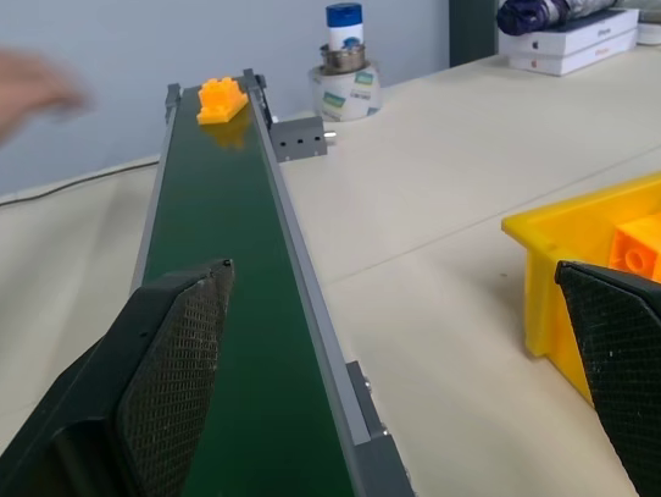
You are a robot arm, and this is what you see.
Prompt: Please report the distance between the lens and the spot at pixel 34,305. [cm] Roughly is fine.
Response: 38 centimetres

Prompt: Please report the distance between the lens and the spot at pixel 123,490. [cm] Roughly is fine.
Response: 6 centimetres

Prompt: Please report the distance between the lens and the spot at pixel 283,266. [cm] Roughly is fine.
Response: 24 centimetres

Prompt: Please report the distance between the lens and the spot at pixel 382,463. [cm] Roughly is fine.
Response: 15 centimetres

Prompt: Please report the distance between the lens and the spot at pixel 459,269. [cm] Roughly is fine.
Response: 34 centimetres

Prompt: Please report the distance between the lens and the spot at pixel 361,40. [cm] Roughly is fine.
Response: 59 centimetres

